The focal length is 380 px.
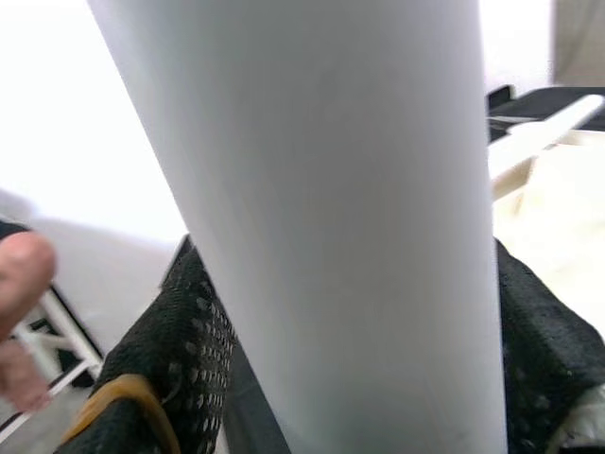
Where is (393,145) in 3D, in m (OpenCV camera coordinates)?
(0.012, -0.010, 0.049)

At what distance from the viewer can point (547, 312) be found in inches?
2.38

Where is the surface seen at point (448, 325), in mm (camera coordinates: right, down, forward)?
(20, 15, 54)

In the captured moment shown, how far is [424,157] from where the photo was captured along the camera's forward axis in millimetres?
51

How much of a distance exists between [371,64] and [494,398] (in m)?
0.05

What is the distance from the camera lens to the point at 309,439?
0.06m

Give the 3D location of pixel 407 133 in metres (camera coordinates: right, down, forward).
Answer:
(0.013, -0.011, 0.049)

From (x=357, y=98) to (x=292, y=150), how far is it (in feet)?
0.03

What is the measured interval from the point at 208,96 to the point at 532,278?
0.203 feet

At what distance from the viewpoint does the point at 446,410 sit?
0.184 feet

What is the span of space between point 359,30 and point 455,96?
16mm

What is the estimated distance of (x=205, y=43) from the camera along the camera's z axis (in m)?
0.04

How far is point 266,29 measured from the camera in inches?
1.71

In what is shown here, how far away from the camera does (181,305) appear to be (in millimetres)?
65

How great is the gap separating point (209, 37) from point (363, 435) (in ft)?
0.20

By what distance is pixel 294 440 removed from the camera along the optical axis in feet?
0.22

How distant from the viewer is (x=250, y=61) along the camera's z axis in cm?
4.5
